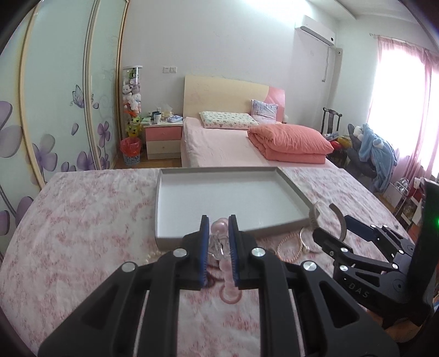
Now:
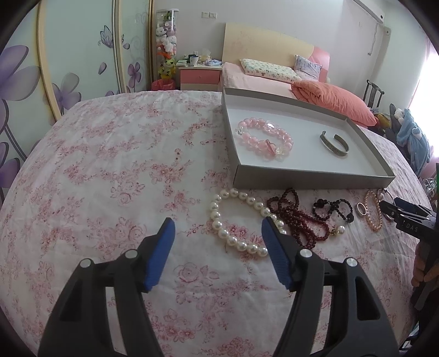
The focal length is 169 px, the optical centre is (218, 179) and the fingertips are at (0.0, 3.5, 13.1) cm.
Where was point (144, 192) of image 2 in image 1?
[107, 253]
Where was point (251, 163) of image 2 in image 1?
[168, 235]
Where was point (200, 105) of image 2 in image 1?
[145, 184]
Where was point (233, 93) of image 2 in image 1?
[169, 172]
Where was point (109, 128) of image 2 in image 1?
[82, 204]
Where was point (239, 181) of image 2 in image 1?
[160, 246]
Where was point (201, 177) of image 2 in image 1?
[140, 243]
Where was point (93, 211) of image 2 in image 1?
[78, 263]
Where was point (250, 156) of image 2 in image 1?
[171, 228]
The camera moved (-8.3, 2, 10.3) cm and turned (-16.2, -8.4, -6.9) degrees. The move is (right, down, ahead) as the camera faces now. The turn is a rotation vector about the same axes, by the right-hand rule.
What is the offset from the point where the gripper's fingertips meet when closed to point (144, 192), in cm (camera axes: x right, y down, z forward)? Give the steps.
Same point in image 1: (107, 253)
Lens distortion: too large to triangulate
Depth by eye ≈ 16.2 cm
Right of the camera ≈ -7.7 cm
Down from the camera ≈ 1.4 cm
Offset = (right, down, depth) - fingertips = (-7.7, 1.4, 16.2) - (0.0, 3.5, 13.1) = (-7.7, -2.1, 3.1) cm
If I closed now, would that point be between the fingertips? no
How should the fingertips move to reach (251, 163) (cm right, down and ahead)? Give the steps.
Same point in image 1: (168, 235)
Lens distortion: too large to triangulate
Depth by eye ≈ 20.3 cm
Right of the camera = (x - centre x) × depth / focal length = (251 - 218) × 20.3 / 169 = 4.0 cm
Down from the camera = (y - centre y) × depth / focal length = (163 - 179) × 20.3 / 169 = -1.9 cm
Offset = (right, down, depth) - fingertips = (4.0, -1.9, 20.3) - (0.0, 3.5, 13.1) = (4.0, -5.4, 7.2) cm
If I closed now, would that point be between the fingertips? no
